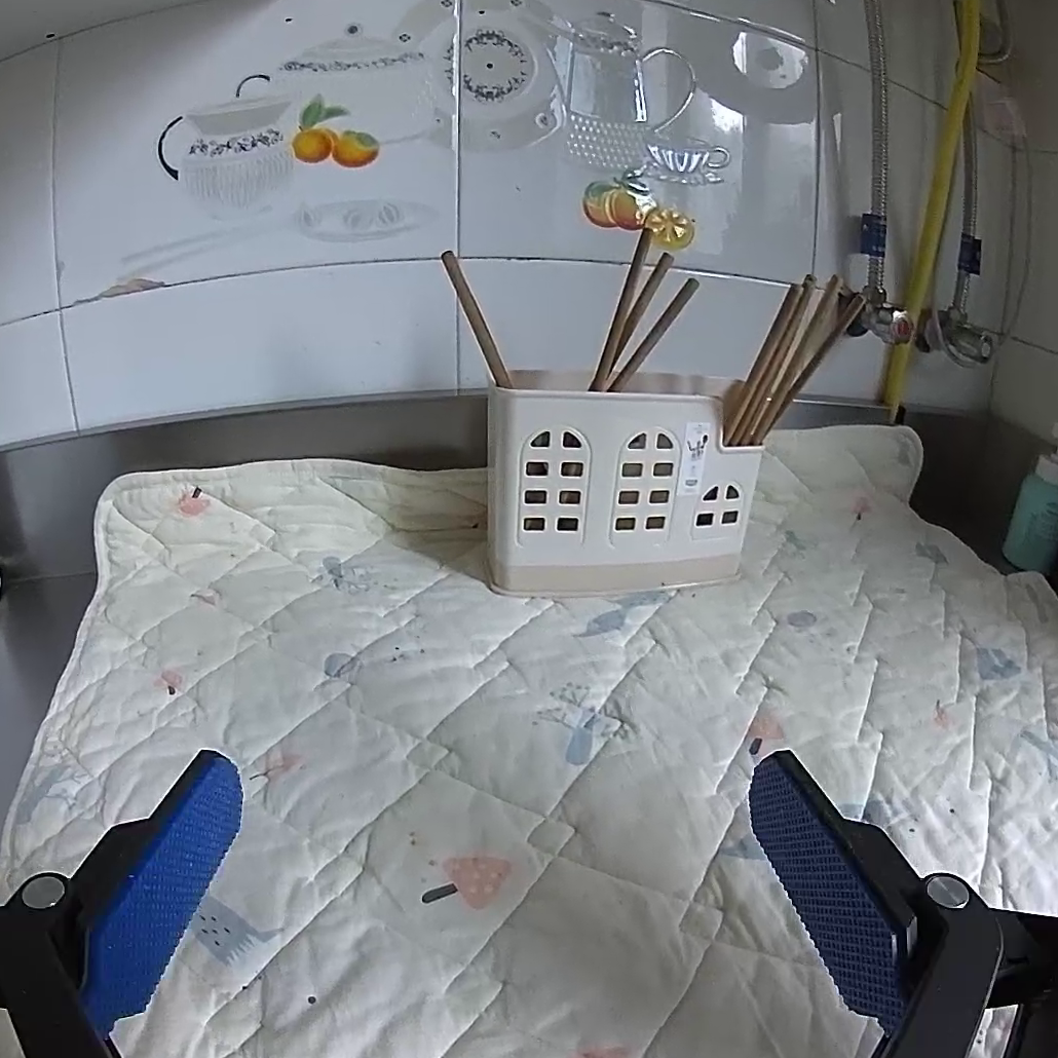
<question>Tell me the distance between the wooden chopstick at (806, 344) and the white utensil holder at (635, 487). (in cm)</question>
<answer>14.9 centimetres</answer>
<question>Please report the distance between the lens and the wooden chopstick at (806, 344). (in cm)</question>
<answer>34.5 centimetres</answer>
